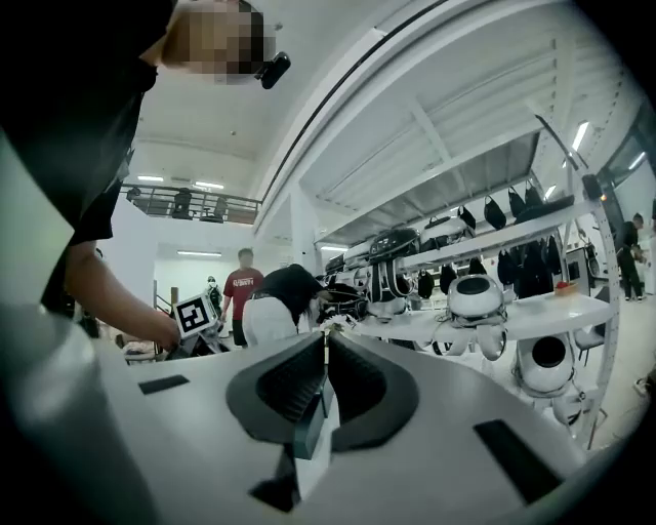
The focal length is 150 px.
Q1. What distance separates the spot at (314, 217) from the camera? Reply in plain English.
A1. That's 176 cm.

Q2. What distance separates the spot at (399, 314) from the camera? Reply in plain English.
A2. That's 102 cm.

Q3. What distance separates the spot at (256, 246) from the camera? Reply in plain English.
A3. That's 395 cm.

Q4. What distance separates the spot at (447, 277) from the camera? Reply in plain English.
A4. That's 106 cm.

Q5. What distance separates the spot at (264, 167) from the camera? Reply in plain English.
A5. That's 448 cm.

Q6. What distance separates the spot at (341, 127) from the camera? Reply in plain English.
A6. That's 112 cm.

